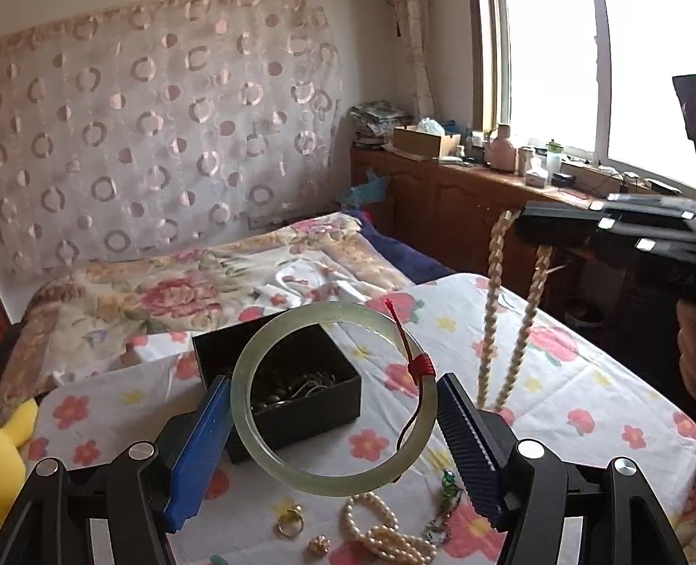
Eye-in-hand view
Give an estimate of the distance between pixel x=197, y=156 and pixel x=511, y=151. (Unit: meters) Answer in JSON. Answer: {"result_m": 1.696}
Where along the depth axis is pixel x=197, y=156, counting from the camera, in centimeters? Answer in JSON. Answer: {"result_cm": 180.0}
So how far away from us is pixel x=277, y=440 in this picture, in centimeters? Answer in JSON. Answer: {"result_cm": 27.6}
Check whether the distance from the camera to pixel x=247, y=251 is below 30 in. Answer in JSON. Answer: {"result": false}
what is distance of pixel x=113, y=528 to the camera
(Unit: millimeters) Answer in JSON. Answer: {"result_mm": 42}
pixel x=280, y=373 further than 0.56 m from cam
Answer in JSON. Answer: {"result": false}
